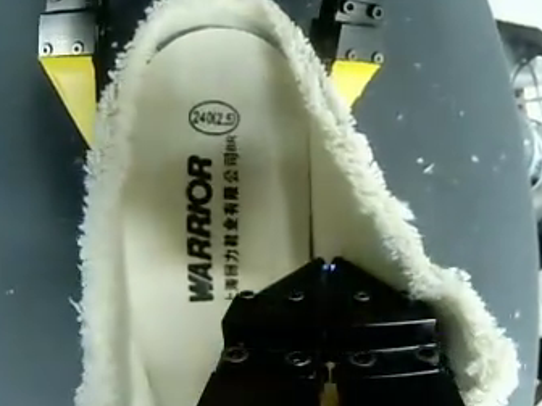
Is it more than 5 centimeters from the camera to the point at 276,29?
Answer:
Yes
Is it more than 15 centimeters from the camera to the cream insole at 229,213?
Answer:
No
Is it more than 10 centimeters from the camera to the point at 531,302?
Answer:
Yes
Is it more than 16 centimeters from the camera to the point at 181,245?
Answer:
No
